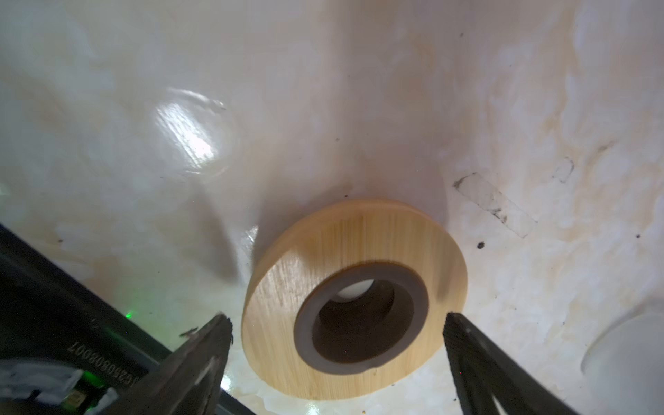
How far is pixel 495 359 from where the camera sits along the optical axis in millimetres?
68

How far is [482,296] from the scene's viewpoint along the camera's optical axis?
15.3cm

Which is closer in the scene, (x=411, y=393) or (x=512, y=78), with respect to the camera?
(x=512, y=78)

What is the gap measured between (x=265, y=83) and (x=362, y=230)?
0.060m

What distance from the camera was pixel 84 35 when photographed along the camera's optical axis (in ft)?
0.225

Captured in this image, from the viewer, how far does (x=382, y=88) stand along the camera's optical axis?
0.091 m

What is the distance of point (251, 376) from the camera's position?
0.490 feet

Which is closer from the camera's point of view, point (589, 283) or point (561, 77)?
point (561, 77)

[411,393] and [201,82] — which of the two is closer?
[201,82]

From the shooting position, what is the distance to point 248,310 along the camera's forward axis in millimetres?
86

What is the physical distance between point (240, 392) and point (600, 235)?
258 mm

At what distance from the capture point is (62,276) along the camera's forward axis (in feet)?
0.304

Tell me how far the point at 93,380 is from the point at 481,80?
19.1 cm

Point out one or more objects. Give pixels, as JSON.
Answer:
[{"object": "wooden ring", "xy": [287, 287]}]

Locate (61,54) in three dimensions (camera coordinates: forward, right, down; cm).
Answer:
(6.9, -8.2, -4.0)

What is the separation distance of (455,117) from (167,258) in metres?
0.137

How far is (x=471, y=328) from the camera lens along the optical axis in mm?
82

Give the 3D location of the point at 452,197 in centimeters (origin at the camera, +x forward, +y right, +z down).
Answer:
(11.8, 5.9, 0.0)
